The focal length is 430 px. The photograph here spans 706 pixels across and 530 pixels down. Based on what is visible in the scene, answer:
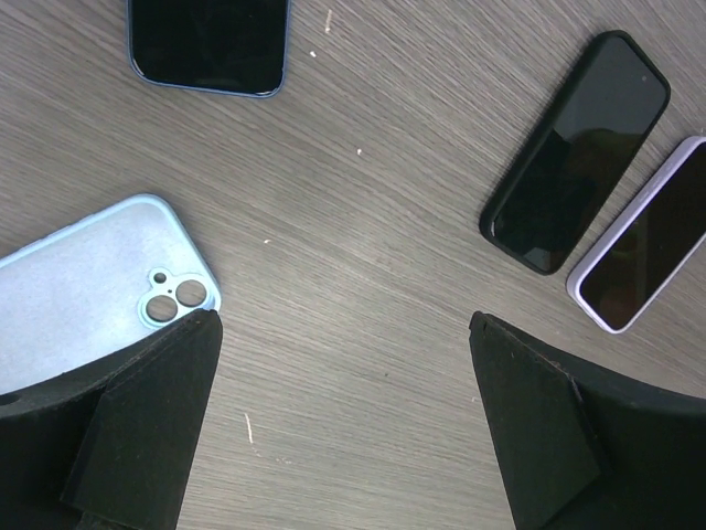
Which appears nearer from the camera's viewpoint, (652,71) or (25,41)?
(25,41)

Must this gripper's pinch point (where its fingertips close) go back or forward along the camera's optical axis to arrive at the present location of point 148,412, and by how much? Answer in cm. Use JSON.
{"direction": "back", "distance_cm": 5.2}

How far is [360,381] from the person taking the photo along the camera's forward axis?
295 mm

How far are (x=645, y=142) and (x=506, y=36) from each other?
14.1 centimetres

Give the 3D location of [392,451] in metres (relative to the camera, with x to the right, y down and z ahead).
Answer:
(0.028, 0.138, 0.324)

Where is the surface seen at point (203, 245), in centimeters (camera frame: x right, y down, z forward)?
(-8.2, -1.2, 23.4)

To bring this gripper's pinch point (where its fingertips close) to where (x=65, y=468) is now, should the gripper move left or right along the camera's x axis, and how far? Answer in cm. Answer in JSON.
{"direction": "left", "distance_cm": 4.3}

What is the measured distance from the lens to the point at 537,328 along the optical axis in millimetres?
331

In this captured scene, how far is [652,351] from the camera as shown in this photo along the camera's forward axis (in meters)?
0.385

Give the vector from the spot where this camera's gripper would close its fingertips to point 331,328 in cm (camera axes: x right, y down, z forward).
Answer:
(-1.1, 2.0, 12.6)

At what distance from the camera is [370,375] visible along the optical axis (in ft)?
0.971

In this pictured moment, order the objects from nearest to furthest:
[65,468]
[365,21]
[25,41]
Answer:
[65,468]
[25,41]
[365,21]

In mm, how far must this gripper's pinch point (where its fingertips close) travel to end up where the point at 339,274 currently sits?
117

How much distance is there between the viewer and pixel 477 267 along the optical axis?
11.65 inches

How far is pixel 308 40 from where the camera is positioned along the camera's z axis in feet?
0.719

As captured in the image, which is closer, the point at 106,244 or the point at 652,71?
the point at 106,244

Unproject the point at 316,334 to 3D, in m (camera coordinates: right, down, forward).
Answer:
(-0.024, 0.042, 0.273)

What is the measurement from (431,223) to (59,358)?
22.3cm

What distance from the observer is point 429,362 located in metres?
0.309

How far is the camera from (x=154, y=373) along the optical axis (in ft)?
0.329

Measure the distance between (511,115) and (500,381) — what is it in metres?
0.201

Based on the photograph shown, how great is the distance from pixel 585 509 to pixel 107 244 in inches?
8.76

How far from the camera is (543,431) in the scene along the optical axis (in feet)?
0.313

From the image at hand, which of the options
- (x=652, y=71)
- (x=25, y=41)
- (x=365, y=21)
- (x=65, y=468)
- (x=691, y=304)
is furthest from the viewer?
(x=691, y=304)

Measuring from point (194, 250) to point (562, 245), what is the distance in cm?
24.0

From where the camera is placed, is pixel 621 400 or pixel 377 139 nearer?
pixel 621 400

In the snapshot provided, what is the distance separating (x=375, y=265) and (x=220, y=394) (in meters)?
0.124
